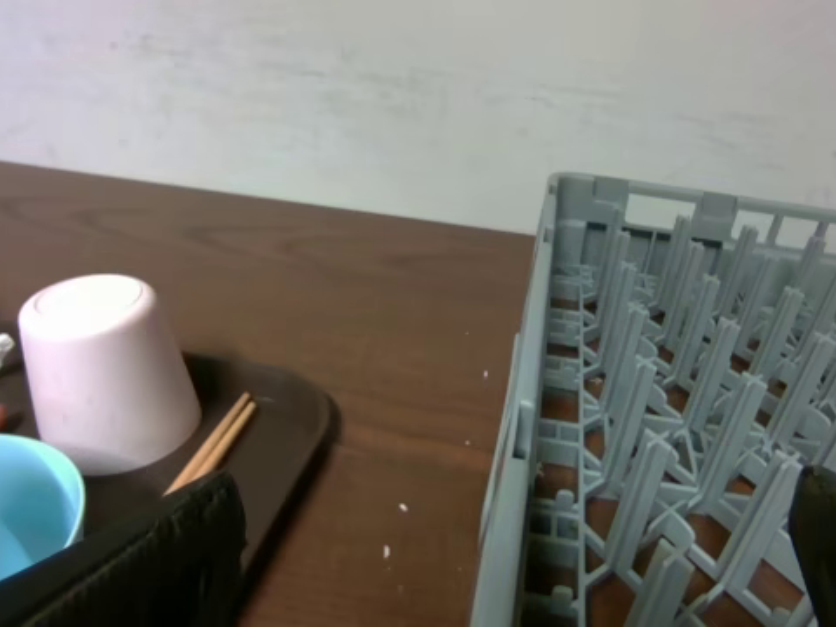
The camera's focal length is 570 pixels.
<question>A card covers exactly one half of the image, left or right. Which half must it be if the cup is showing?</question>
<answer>Right</answer>
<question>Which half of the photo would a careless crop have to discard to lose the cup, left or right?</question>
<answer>Left</answer>
